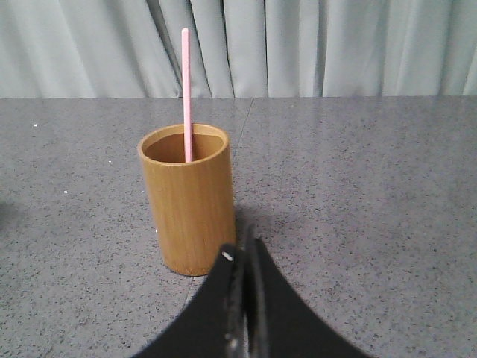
the yellow-brown bamboo cylinder at (190,204) left-right offset from the fingertips ... 0.043 m to the left
the yellow-brown bamboo cylinder at (190,204) along-axis offset from the fingertips ... 0.185 m
